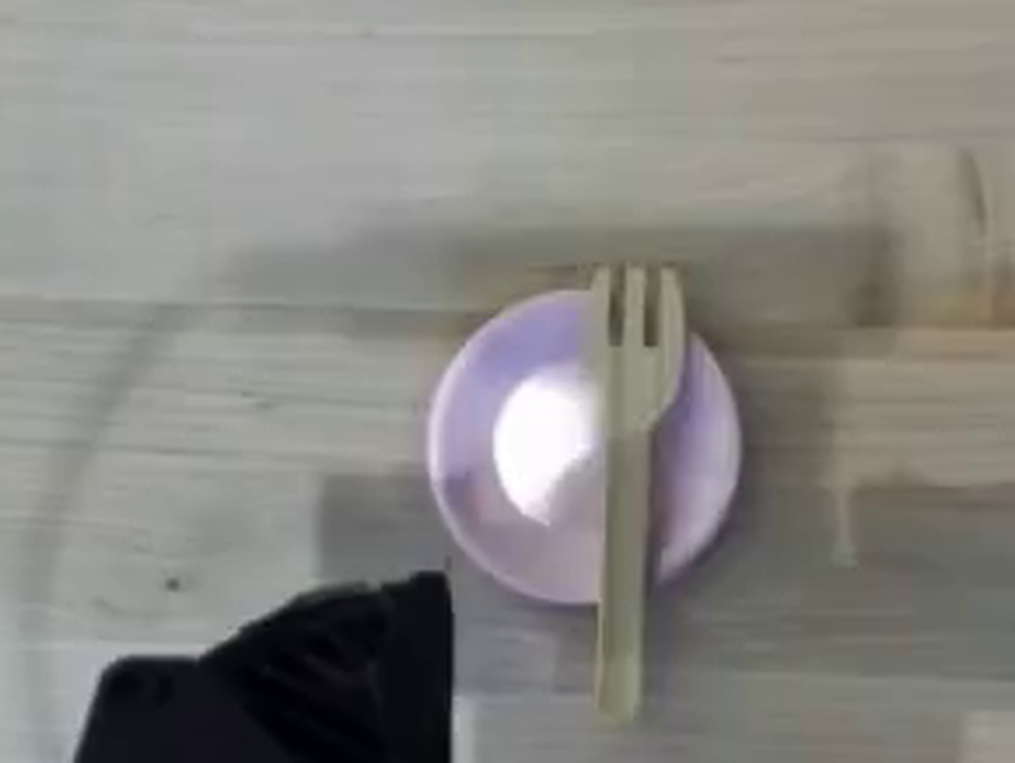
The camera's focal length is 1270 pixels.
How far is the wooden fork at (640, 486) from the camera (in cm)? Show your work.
Actual size ≈ 11.4 cm
Endpoints: (640, 264), (640, 705)
Size in the image = 705 − 264 = 441 px
Depth = focal length × actual size / size in the image = 1270 × 11.4 / 441 = 32.8 cm
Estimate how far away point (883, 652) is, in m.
0.337
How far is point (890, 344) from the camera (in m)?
0.329
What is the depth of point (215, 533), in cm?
34.3
